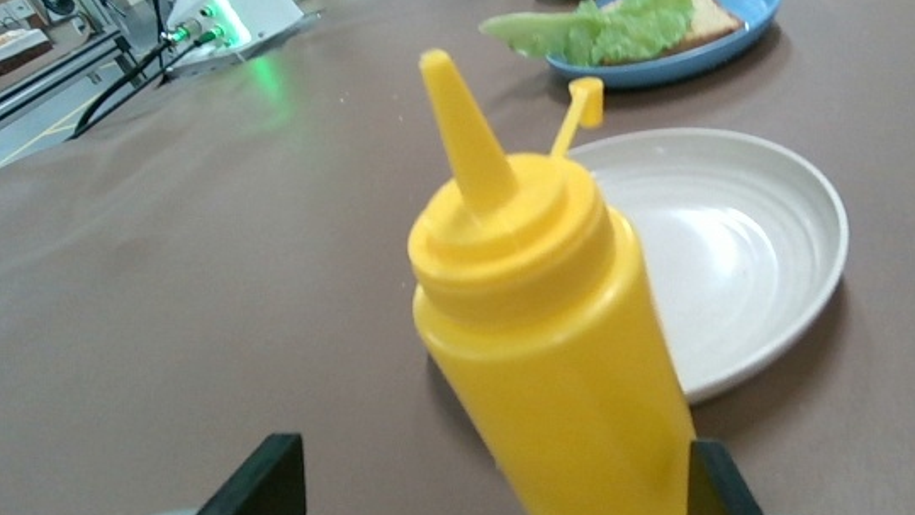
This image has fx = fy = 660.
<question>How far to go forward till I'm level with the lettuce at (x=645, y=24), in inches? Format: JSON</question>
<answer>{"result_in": 14.5}</answer>
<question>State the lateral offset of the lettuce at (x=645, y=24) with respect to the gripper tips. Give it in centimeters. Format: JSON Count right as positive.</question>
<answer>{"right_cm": 9.3}</answer>
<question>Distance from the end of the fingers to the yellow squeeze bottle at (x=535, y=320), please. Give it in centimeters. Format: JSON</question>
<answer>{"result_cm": 6.9}</answer>
